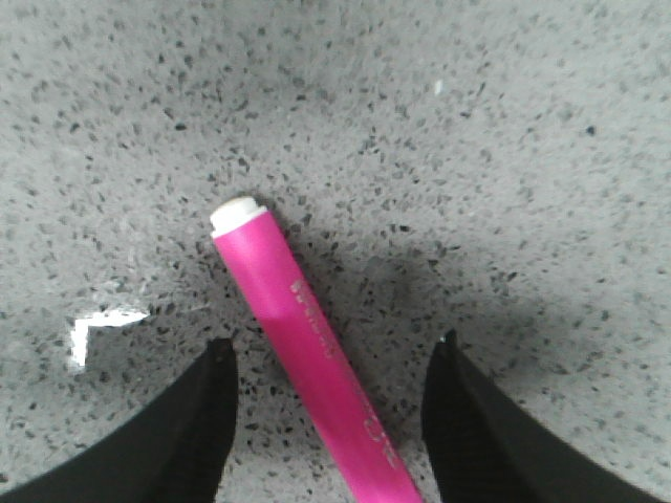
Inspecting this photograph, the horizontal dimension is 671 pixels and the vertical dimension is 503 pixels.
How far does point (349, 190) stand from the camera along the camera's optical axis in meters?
0.138

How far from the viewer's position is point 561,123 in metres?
0.144

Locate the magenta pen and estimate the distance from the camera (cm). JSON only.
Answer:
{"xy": [307, 361], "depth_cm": 12.6}

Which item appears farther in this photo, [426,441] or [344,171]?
[344,171]

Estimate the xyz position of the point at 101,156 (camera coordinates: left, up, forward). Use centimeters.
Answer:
(5.9, 1.8, 13.0)

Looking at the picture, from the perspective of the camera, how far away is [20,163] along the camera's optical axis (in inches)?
5.03

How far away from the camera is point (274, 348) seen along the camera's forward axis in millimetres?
131

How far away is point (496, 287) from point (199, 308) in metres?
0.081

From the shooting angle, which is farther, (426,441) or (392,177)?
(392,177)

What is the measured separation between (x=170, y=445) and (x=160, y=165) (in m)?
0.079

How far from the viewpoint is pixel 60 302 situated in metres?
0.131

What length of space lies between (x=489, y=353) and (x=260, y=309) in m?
0.066

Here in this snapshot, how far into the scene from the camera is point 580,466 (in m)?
0.071

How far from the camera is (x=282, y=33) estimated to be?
0.134m

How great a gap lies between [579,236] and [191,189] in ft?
0.352

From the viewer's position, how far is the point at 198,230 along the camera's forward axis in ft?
0.440

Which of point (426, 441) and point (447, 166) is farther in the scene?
point (447, 166)

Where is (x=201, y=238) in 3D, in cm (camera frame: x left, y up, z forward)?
(3.5, -0.2, 13.4)
